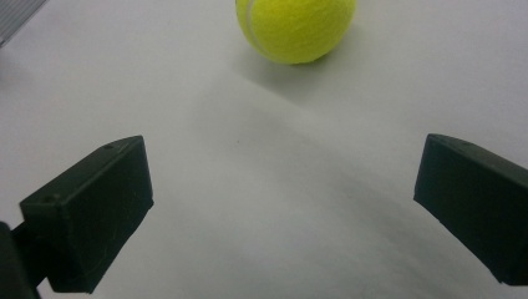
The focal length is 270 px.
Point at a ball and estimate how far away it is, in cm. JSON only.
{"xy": [297, 29], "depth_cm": 13.1}
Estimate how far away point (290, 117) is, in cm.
16.2
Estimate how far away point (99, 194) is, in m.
0.063
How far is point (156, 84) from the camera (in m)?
0.205
